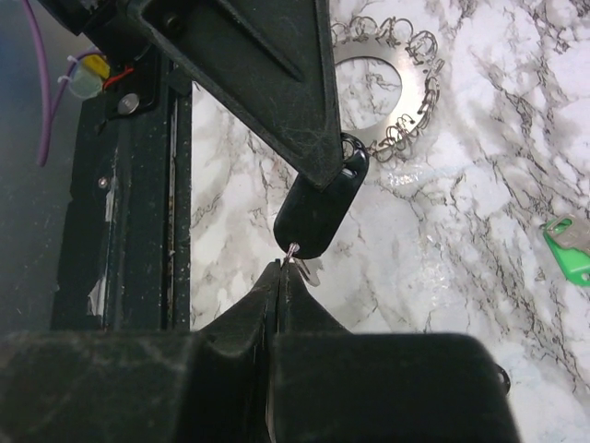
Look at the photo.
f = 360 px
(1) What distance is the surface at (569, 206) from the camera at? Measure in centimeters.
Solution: Maybe 26.0 centimetres.
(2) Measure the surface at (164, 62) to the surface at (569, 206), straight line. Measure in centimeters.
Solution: They're about 44.6 centimetres apart.
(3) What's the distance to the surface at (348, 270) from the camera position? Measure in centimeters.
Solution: Roughly 29.0 centimetres from the viewpoint.
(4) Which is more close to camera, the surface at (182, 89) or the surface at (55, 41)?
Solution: The surface at (182, 89) is closest.
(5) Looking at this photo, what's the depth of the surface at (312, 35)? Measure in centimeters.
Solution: About 11.8 centimetres from the camera.
